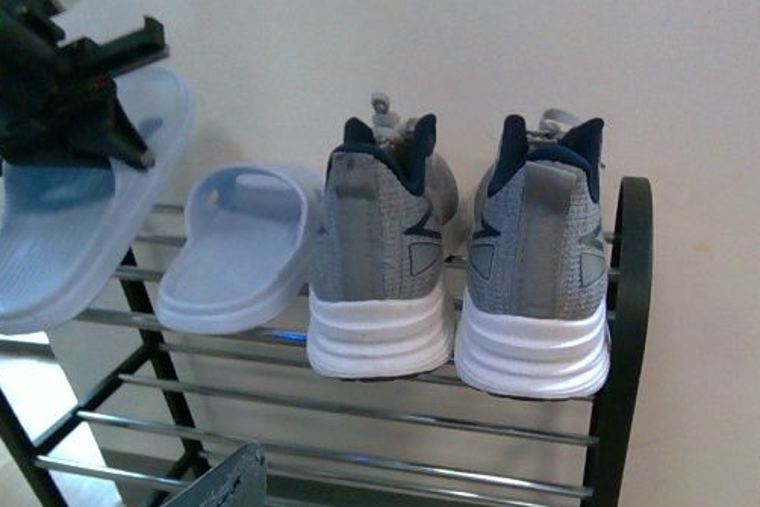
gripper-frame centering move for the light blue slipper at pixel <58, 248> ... left by 10.7 inches / down by 3.1 inches
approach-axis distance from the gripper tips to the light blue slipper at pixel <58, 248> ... 11.1 inches
